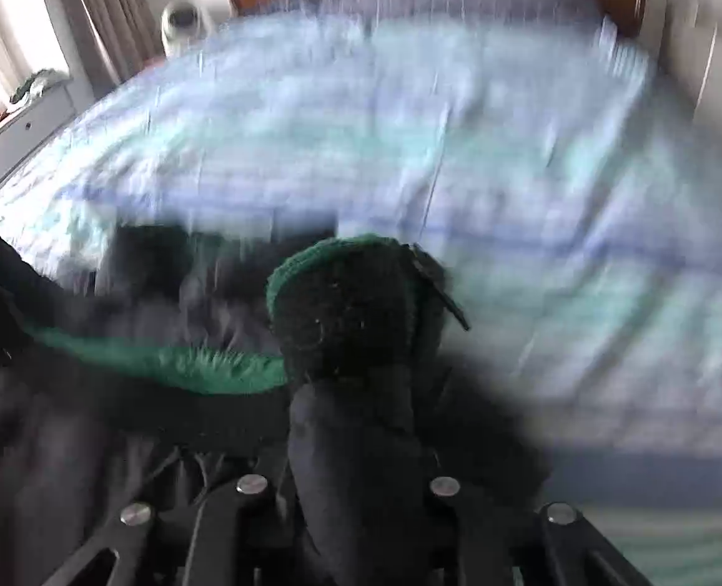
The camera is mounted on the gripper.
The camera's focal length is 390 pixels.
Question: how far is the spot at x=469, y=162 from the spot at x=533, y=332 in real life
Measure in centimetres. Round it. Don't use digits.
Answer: Twenty-three centimetres

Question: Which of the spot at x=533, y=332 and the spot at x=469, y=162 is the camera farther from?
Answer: The spot at x=469, y=162

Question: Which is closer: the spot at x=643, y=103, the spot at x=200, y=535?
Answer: The spot at x=200, y=535

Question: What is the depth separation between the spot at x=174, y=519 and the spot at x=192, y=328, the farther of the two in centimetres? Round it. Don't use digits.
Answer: Seventeen centimetres

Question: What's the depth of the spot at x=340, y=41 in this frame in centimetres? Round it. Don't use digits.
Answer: Eighty-three centimetres

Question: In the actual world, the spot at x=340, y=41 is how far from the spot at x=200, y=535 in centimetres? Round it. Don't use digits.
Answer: One hundred three centimetres

